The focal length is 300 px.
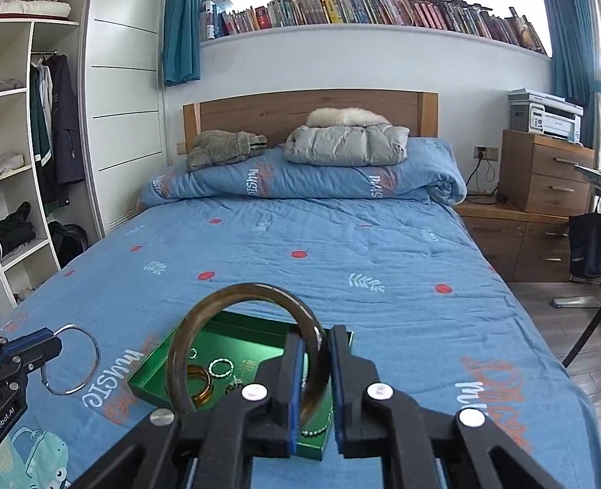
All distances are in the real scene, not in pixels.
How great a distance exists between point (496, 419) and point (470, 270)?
1.584ft

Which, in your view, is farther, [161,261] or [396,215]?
[396,215]

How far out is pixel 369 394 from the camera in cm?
7.2

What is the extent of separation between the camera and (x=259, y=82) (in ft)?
5.434

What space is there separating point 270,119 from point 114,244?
115.6 centimetres

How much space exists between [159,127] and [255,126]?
73.5cm

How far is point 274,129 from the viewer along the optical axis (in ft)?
5.598

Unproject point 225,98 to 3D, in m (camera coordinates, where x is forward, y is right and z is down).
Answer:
(1.729, -0.487, -0.935)

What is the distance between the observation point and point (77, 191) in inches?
53.31

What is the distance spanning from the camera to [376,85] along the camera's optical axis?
153.6cm

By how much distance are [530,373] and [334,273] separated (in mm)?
491

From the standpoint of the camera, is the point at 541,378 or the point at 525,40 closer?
the point at 541,378

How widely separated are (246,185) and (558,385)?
4.334 feet

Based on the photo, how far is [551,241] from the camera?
4.170 ft

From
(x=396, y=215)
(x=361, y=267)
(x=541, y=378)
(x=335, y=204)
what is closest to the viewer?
(x=541, y=378)

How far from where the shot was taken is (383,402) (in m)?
0.069

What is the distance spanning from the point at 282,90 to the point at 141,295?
1.473 meters

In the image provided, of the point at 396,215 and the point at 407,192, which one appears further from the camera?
the point at 407,192

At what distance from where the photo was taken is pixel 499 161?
1531 millimetres

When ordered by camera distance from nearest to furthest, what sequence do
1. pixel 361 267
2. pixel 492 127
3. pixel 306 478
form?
1. pixel 306 478
2. pixel 361 267
3. pixel 492 127

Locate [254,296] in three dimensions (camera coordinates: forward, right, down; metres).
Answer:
(0.134, -0.021, 0.023)

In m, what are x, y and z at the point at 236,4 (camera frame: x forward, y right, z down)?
(1.558, -0.464, -1.656)

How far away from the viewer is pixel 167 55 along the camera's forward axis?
5.120 feet
